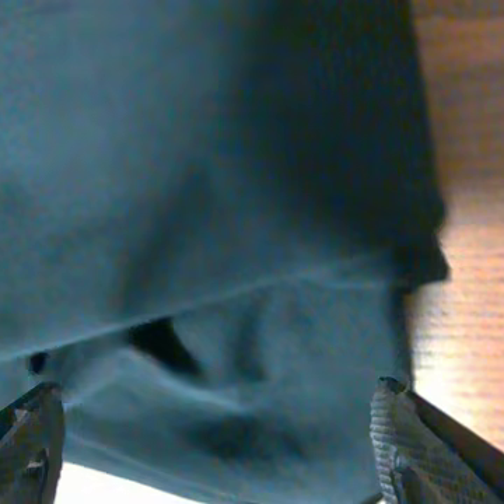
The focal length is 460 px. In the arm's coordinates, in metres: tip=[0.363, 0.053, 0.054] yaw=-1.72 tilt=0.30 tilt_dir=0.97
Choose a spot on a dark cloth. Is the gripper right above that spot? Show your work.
Dark cloth: at (189, 280)
Going straight down, the gripper lands at: (263, 305)
Gap right in the picture ≈ -0.025 m
Gap up in the picture ≈ 0.006 m
Picture right, in the arm's axes = (cos(yaw), sin(yaw)) = (cos(-1.72), sin(-1.72)) = (-0.149, -0.989)
Picture up, in the arm's axes = (-sin(yaw), cos(yaw)) = (0.989, -0.149)
Move = gap right × picture right + gap up × picture up = -0.025 × (-0.149, -0.989) + 0.006 × (0.989, -0.149) = (0.010, 0.024) m
Goal = tip + move = (0.363, 0.053) + (0.010, 0.024) = (0.373, 0.077) m
Distance to move = √(0.010² + 0.024²) = 0.026 m
Lined up (within 0.02 m)? 0.026 ≥ 0.02, so no
